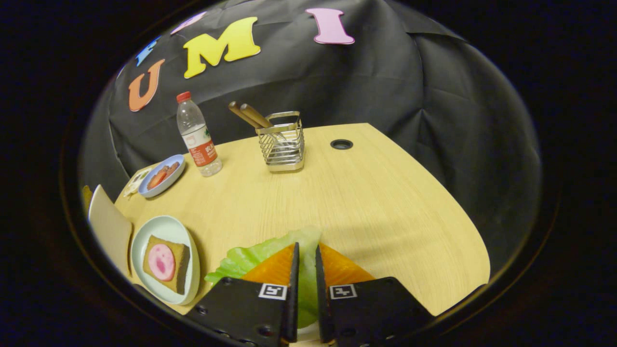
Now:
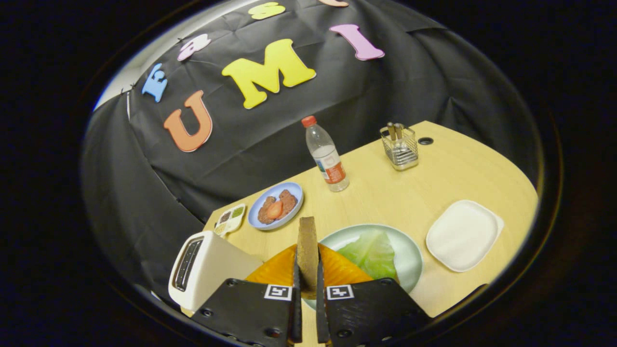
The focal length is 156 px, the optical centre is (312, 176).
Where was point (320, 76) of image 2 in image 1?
[263, 54]
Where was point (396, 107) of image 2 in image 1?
[345, 102]
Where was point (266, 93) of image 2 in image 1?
[206, 65]
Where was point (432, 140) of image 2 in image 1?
[350, 146]
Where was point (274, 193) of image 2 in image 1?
[170, 163]
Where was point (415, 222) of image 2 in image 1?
[225, 242]
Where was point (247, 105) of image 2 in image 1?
[186, 75]
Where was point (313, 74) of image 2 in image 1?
[257, 51]
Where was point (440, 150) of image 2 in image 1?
[349, 159]
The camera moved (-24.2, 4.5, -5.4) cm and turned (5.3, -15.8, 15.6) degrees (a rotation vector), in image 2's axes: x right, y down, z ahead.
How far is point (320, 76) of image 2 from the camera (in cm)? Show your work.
Same point in image 1: (263, 54)
Lens distortion: too large to triangulate
Estimated depth ≈ 53.5 cm
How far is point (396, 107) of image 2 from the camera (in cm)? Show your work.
Same point in image 1: (345, 102)
Lens distortion: too large to triangulate
Estimated depth ≈ 62.0 cm
